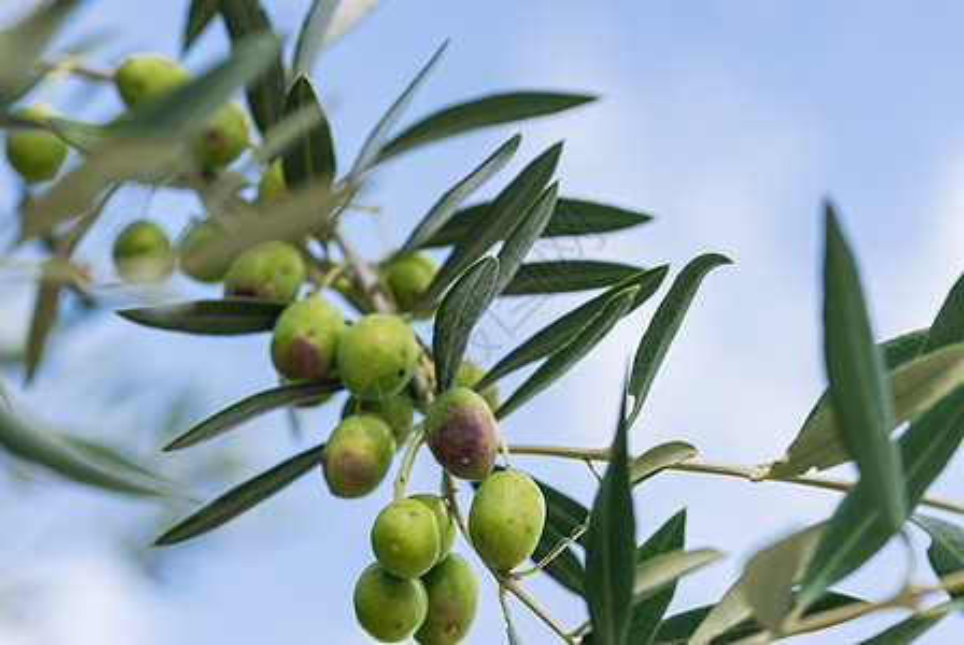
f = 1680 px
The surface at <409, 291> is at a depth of 462 millimetres.
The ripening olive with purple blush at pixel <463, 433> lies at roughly 382 millimetres from the camera.
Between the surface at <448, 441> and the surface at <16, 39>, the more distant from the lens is the surface at <448, 441>.
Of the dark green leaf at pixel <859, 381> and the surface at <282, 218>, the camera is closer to the surface at <282, 218>.
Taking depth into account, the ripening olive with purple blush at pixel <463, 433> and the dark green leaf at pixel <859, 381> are 114 millimetres apart.
